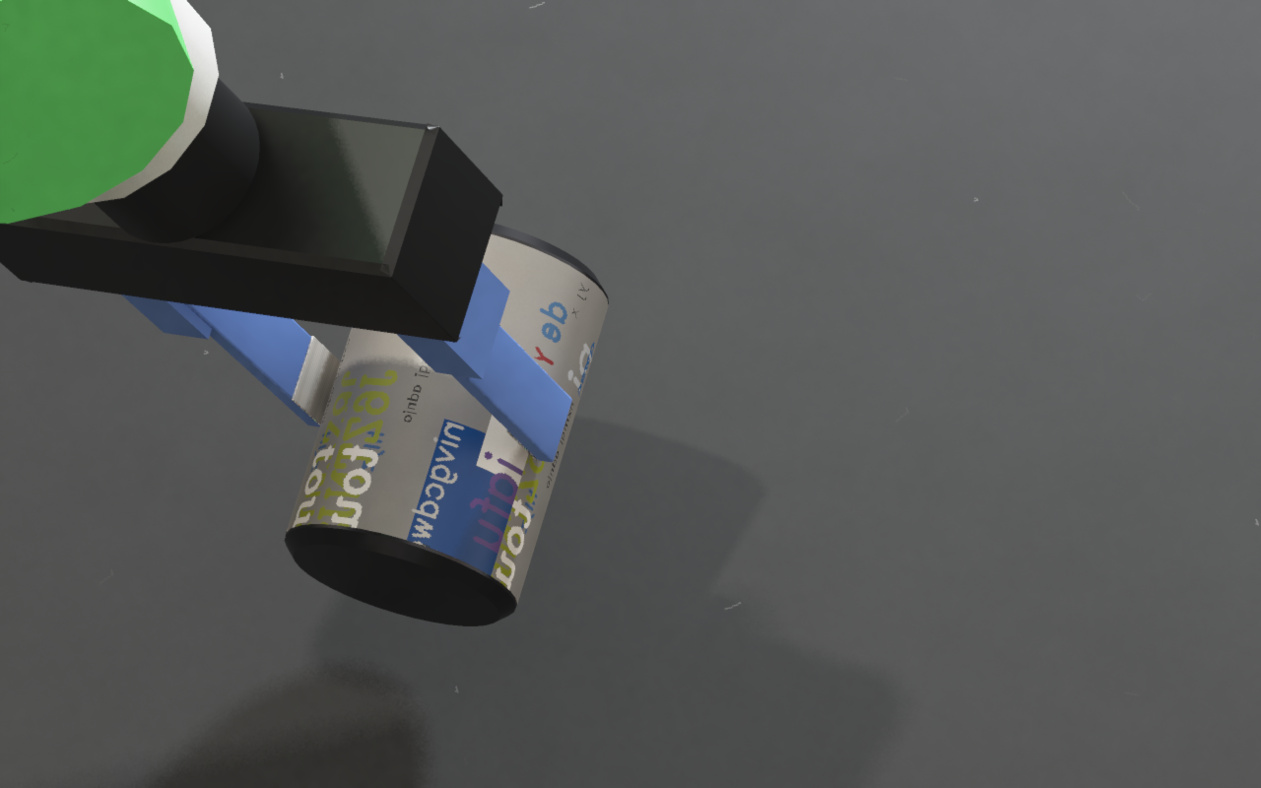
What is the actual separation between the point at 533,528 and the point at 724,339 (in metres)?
0.169

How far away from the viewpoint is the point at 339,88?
190.6 cm

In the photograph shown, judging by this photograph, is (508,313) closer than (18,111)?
No

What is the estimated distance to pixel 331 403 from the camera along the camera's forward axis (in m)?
1.698

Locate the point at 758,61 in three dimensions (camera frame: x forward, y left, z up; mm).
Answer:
(1913, -44, 115)

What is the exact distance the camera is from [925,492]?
1.799 m

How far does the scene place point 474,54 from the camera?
6.283 ft

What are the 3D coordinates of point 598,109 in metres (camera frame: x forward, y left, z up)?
(1.900, 0.011, 0.097)

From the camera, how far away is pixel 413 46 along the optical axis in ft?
6.291

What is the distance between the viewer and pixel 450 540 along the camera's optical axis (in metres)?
1.665

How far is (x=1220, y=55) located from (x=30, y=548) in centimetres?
44.9

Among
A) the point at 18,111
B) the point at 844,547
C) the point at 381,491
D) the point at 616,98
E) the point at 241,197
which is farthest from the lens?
the point at 616,98

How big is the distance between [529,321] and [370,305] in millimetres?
149

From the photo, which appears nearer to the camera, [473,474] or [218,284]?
[218,284]

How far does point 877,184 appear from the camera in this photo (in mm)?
1879

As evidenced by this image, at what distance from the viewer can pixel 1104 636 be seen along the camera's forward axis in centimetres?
176.3

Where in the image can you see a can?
(439, 460)

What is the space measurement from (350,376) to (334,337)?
147 millimetres
